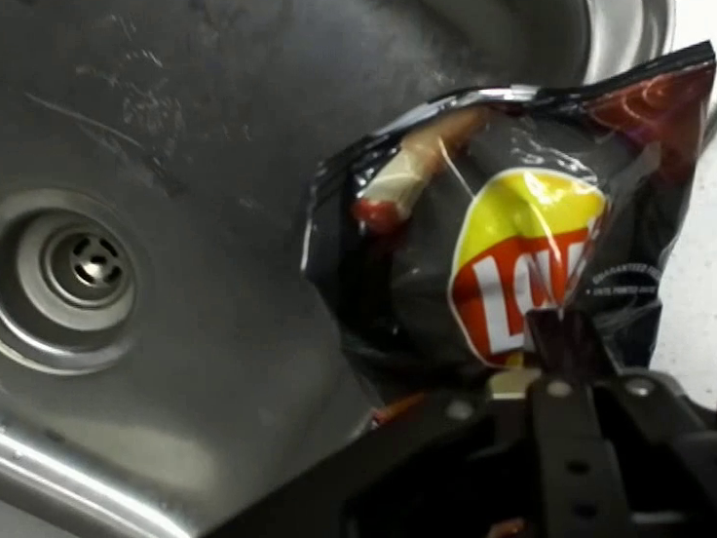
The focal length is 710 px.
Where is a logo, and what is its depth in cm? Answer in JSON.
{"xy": [534, 212], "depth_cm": 16.0}
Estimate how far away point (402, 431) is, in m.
0.114
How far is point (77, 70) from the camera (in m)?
0.389
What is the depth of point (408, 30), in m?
0.382
